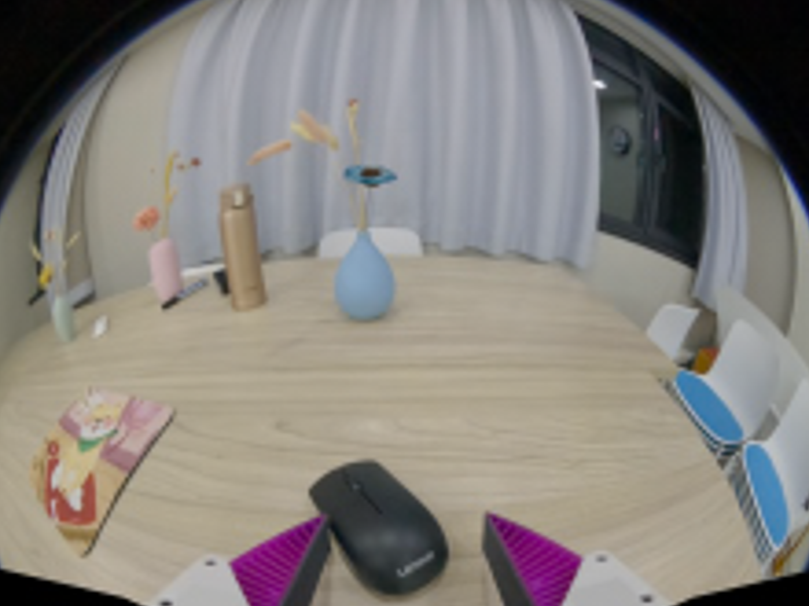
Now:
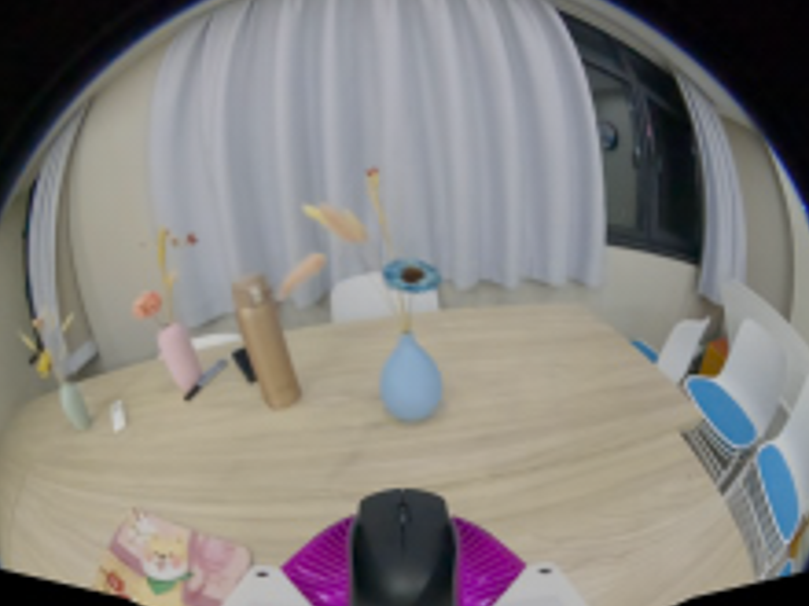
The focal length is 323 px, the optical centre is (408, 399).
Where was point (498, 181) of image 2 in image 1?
[493, 154]
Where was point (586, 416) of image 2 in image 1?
[545, 339]
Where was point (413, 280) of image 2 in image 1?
[370, 175]
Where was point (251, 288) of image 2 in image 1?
[235, 193]
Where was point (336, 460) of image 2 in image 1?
[280, 344]
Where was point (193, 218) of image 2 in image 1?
[201, 166]
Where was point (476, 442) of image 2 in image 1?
[421, 340]
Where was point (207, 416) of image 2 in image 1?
[178, 318]
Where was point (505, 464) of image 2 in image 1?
[448, 359]
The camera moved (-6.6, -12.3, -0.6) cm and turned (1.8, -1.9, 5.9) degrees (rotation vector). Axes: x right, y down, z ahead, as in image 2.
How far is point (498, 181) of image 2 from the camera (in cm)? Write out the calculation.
Same point in image 1: (493, 154)
Lens distortion: too large to triangulate
Estimated depth ≈ 88.8 cm
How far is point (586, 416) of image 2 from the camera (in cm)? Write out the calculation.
Same point in image 1: (545, 339)
Lens distortion: too large to triangulate
Estimated depth ≈ 44.3 cm
